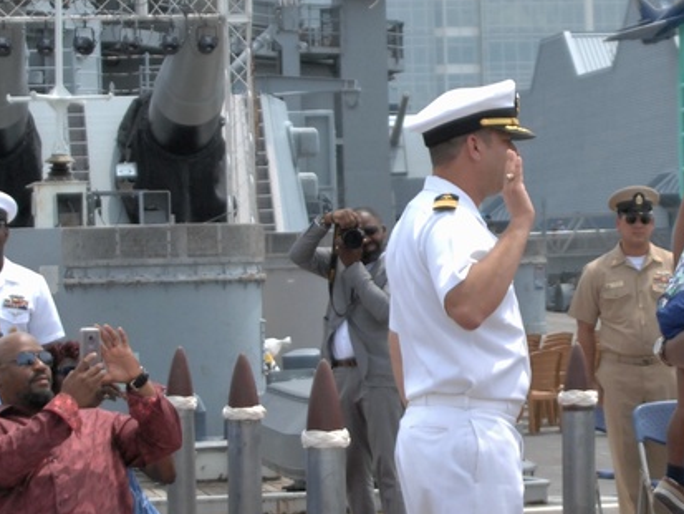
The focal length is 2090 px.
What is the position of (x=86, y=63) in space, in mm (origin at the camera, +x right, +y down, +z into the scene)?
(-2817, -2132, 23204)

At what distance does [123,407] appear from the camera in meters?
13.3

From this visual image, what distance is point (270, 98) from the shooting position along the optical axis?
21.7 metres

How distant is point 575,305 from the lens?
426 inches

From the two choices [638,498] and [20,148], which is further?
[20,148]

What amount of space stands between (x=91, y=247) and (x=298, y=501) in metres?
2.14

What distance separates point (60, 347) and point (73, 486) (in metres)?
0.83

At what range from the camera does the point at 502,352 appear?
5.49 metres

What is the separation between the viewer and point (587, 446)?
361 inches

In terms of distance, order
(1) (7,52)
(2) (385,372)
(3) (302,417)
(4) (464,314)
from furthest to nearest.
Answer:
(1) (7,52) → (3) (302,417) → (2) (385,372) → (4) (464,314)

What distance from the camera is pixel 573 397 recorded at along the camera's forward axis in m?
9.31

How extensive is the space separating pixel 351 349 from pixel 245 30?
6.81 meters

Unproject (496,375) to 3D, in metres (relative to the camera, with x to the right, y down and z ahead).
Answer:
(0.40, 0.31, 5.48)

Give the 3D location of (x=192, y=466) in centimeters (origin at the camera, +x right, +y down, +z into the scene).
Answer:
(-71, 99, 995)

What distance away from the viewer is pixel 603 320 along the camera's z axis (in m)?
10.9

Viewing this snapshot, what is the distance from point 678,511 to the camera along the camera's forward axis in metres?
5.49

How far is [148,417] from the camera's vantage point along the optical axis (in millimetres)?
6658

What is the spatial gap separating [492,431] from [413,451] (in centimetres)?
22

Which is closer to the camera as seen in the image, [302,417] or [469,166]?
[469,166]

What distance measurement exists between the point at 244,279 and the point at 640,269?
12.5 feet

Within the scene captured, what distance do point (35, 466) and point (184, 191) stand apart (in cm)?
1172

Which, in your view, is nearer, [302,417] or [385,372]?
[385,372]

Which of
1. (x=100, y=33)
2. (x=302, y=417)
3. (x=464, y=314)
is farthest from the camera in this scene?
(x=100, y=33)
